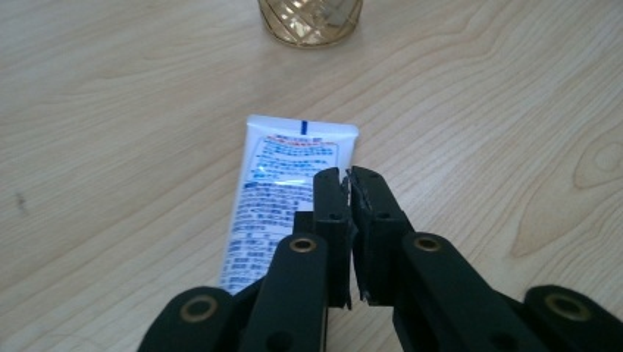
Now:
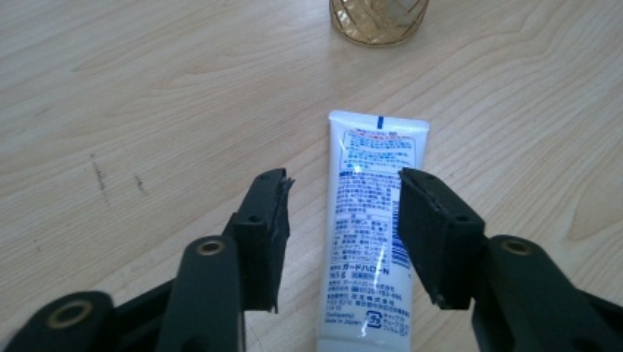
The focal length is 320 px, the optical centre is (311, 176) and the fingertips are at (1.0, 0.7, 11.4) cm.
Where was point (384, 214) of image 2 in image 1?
[285, 232]
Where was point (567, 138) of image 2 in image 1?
[511, 142]
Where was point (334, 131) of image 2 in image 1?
[249, 137]
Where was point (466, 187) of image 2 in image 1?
[400, 197]
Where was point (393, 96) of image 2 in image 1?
[323, 99]
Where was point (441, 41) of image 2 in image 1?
[379, 42]
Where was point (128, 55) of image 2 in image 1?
[33, 58]
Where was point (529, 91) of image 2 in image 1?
[471, 93]
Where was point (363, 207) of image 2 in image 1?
[263, 224]
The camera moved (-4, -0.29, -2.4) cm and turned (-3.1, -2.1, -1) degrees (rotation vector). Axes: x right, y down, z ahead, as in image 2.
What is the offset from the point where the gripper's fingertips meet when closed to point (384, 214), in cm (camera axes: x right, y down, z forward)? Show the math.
In image 1: (285, 232)
Lens distortion: small
With the camera's turn undone = (285, 232) rotated by (3.1, 2.1, 1) degrees = (296, 214)
Parallax in x = 296 - 384 = -88 px
Pixels from centre = 296 - 311 = -15 px
Depth = (focal length · move right - pixels from centre · move ahead) / parallax = (320 · (-4) - (-15) · (-2.4)) / (-88) = (-1280 - 36) / (-88) = -1316 / (-88) = 15.0 cm
Right of the camera = (x - centre x) · depth / focal length = (384 - 311) · 15.0 / 320 = 3.4 cm
Down from the camera = (y - centre y) · depth / focal length = (214 - 176) · 15.0 / 320 = 1.8 cm
From the fingertips = (right, down, depth) - fingertips = (3.4, 1.8, 15.0) - (1.0, 0.7, 11.4) = (2.4, 1.1, 3.6) cm
If I closed now, would that point be between the fingertips? no
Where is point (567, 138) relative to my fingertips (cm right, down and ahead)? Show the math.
In image 1: (511, 142)
Lens distortion: small
With the camera's turn undone = (511, 142) rotated by (3.1, 2.1, 1) degrees = (530, 127)
Parallax in x = 530 - 567 = -37 px
Pixels from centre = 530 - 311 = 219 px
Depth = (focal length · move right - pixels from centre · move ahead) / parallax = (320 · (-4) - 219 · (-2.4)) / (-37) = (-1280 - (-525.6)) / (-37) = -754.4 / (-37) = 20.4 cm
Right of the camera ≈ 16.5 cm
Down from the camera ≈ -2.4 cm
From the fingertips = (right, down, depth) - fingertips = (16.5, -2.4, 20.4) - (1.0, 0.7, 11.4) = (15.5, -3.1, 9.0) cm
If I closed now, would that point be between the fingertips? no
